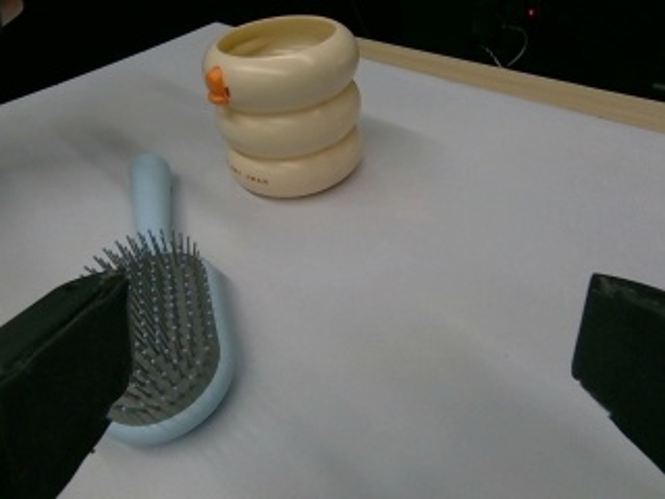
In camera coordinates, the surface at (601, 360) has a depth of 3.4 inches.
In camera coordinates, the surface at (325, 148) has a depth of 11.8 inches.
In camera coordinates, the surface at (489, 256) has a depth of 10.4 inches.
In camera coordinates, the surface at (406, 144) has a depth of 14.3 inches.
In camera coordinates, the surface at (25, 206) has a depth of 13.7 inches.
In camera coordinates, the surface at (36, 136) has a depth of 17.3 inches.
